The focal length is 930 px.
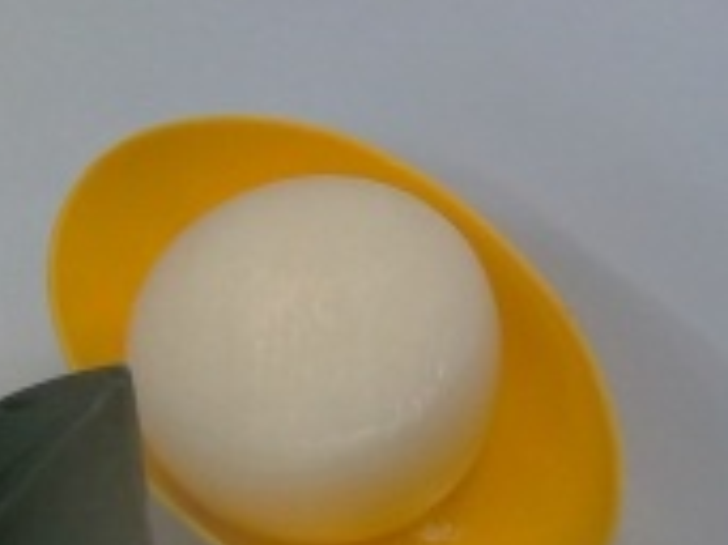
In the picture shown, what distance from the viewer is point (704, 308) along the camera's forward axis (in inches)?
8.54

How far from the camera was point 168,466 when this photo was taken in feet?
0.53

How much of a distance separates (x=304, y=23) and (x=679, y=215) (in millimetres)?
130

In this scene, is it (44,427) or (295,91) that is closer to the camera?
(44,427)

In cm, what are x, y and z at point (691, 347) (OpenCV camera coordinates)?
(7.8, 1.8, 21.2)

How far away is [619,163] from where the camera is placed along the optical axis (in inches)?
9.64

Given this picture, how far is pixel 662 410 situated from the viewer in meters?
0.20

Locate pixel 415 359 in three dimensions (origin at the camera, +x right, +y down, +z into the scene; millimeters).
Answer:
(9, 15, 154)

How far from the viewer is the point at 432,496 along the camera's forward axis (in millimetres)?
159

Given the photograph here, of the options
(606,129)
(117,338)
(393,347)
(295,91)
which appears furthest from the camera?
(295,91)

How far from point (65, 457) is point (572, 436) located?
101 millimetres

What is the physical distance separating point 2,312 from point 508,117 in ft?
0.47

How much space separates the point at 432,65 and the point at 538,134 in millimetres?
41

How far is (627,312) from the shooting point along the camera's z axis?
0.721 feet

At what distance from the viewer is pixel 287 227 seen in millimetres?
172

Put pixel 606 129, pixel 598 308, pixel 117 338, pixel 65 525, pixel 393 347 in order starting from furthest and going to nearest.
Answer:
pixel 606 129, pixel 598 308, pixel 117 338, pixel 393 347, pixel 65 525

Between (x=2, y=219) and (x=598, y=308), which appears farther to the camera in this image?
(x=2, y=219)

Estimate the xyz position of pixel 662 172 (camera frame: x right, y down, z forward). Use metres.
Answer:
(0.080, -0.027, 0.241)

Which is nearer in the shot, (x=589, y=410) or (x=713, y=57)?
(x=589, y=410)

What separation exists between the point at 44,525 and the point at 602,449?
0.10 metres

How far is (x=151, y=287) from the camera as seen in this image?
173mm

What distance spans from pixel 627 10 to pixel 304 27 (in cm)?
9.8

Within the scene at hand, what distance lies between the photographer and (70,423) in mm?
83
